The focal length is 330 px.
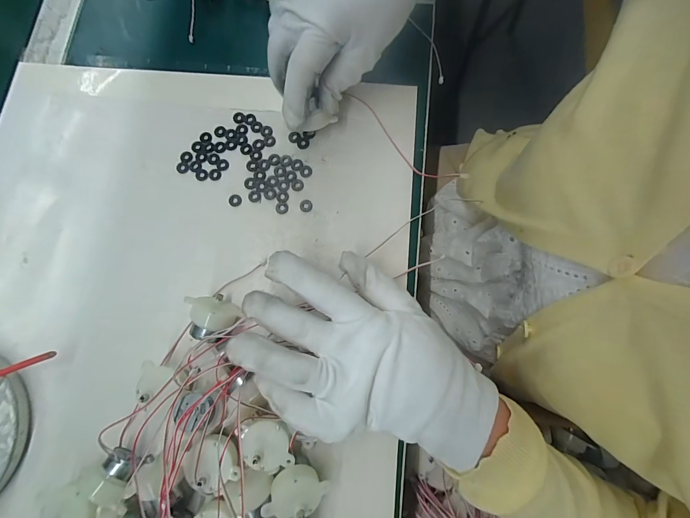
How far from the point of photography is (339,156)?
285 mm

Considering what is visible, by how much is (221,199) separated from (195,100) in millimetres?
102

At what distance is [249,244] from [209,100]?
143mm

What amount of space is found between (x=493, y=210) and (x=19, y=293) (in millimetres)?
404

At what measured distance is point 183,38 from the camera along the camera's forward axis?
31.0 centimetres

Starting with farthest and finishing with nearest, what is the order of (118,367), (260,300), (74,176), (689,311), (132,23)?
(132,23), (74,176), (118,367), (260,300), (689,311)

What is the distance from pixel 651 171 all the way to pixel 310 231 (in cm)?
21.7

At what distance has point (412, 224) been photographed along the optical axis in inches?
10.65

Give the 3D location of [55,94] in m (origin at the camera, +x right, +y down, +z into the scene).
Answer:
(-0.269, -0.152, 0.302)

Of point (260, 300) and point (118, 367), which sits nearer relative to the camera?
point (260, 300)

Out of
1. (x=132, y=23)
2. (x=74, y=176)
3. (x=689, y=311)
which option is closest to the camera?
(x=689, y=311)

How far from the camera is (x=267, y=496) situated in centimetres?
21.4

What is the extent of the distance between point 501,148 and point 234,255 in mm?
324

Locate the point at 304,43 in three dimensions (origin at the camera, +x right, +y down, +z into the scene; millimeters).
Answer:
(-27, -147, 222)

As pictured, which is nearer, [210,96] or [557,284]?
[557,284]

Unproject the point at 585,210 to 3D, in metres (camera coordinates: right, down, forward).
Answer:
(0.147, -0.030, 0.199)

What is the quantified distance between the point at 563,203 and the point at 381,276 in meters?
0.13

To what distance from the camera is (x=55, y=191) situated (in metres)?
0.28

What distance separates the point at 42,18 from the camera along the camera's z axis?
31.7 cm

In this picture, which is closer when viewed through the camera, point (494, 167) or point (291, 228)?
point (291, 228)

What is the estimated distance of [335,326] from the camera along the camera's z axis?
213 mm

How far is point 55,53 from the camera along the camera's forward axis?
311 mm

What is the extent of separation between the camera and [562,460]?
0.774ft
